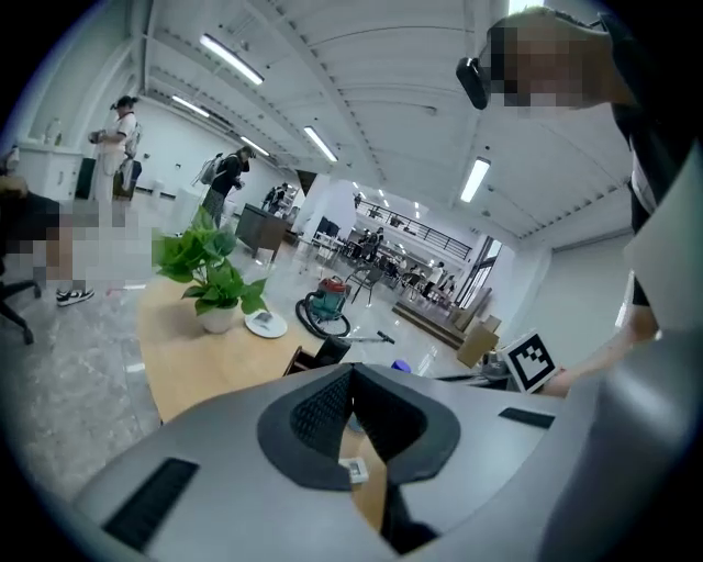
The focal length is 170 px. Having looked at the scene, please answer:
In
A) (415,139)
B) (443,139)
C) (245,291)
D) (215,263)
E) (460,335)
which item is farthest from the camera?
(460,335)

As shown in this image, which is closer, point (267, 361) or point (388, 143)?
point (267, 361)

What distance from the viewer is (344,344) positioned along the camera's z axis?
1.017 feet

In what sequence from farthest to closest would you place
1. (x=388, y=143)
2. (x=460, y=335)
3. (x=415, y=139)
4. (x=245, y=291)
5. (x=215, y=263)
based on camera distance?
(x=460, y=335)
(x=388, y=143)
(x=415, y=139)
(x=245, y=291)
(x=215, y=263)

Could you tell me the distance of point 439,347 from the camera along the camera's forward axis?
2.743 m

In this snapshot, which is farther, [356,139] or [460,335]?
[460,335]

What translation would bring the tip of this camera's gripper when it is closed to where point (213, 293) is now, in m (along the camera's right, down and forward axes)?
(-0.344, -0.029, 0.236)

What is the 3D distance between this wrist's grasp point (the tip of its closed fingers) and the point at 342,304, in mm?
1788

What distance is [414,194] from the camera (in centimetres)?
376.3

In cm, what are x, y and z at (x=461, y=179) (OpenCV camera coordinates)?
(192.9, -179.6, 225.8)

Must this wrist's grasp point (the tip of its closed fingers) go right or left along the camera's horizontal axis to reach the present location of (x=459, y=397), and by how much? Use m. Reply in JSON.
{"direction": "right", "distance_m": 0.040}

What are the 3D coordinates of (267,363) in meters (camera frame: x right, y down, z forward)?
(-0.225, 0.221, 0.405)

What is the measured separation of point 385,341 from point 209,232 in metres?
2.035

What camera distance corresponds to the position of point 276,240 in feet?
8.584

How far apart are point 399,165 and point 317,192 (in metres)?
2.838

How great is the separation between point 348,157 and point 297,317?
4.070m

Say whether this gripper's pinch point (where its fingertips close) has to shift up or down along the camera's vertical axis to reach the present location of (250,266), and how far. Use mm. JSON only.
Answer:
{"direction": "up", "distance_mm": 300}

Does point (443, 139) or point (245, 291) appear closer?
point (245, 291)

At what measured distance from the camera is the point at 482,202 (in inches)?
102.46

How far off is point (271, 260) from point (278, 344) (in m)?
2.625

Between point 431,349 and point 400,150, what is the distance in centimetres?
359.0

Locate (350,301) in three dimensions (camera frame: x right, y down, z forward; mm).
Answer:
(26, 301, 2822)

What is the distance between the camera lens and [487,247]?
5001 mm

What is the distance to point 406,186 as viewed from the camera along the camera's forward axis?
372.1cm

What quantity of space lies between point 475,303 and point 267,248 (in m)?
4.800

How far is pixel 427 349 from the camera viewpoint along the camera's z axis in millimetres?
2381

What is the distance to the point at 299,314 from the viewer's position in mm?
1599
